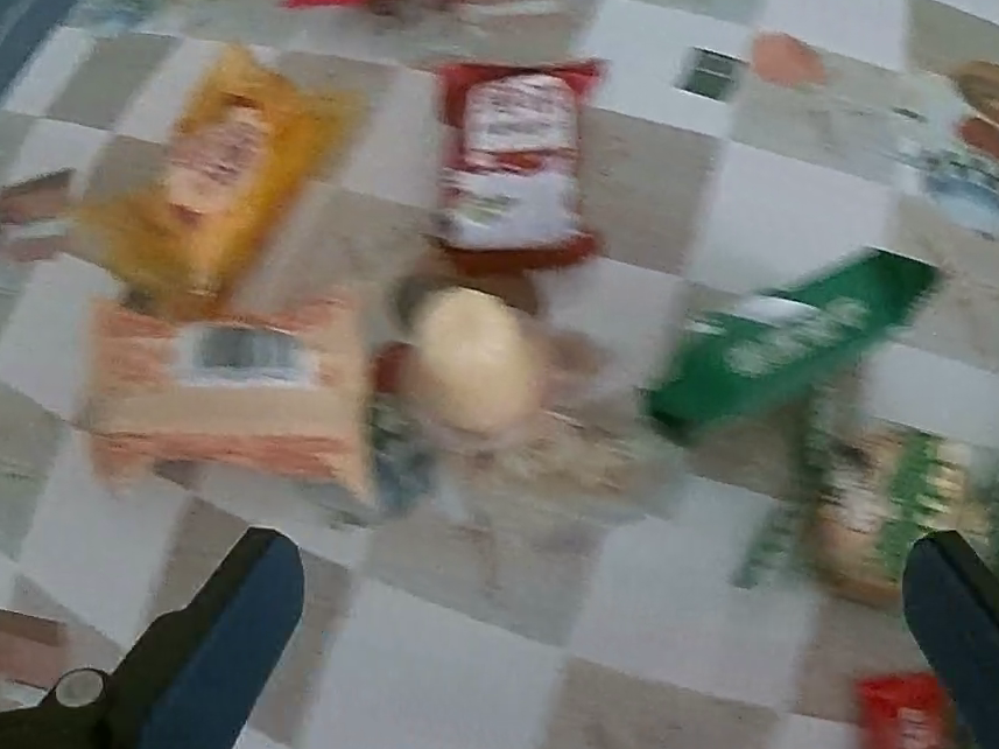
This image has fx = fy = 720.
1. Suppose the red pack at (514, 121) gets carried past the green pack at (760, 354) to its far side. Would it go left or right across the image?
Right.
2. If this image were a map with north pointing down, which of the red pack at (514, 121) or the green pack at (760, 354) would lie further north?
The green pack.
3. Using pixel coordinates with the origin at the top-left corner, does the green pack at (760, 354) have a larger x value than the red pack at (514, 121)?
Yes.
